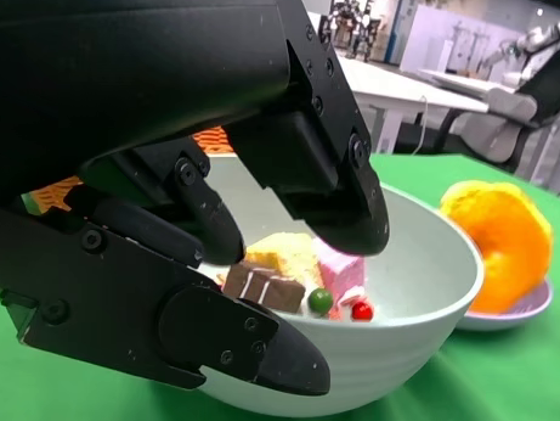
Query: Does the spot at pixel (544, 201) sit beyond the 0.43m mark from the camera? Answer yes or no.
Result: Yes.
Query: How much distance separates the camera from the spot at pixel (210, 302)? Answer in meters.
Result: 0.111m.
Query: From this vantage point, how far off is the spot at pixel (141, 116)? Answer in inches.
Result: 3.0in.
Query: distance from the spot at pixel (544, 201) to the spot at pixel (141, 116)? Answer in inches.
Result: 30.3in.
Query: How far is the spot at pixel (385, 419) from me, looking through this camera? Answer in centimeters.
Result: 25.4cm.
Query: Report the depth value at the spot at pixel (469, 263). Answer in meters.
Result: 0.290m.
